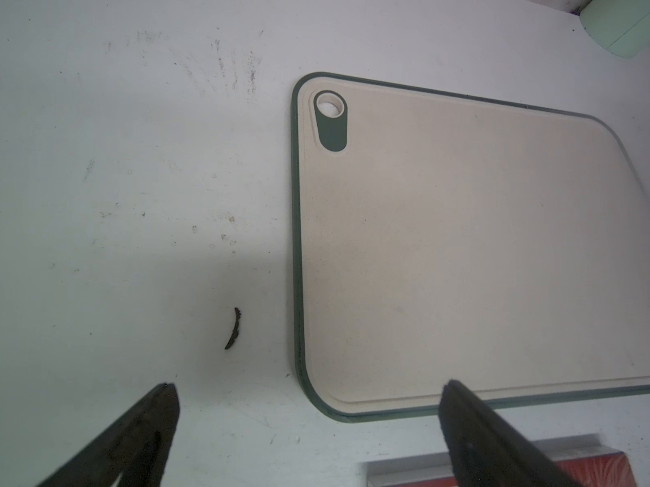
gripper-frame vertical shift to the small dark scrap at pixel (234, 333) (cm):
down: 4.6
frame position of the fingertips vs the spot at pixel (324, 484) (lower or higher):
higher
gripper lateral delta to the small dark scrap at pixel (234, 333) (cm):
left: 5.1
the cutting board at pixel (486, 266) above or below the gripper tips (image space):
above
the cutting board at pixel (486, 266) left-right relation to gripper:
right
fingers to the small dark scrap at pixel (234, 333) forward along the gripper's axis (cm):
7.4
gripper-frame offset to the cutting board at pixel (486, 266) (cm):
right: 15.2; down: 3.8; forward: 13.9
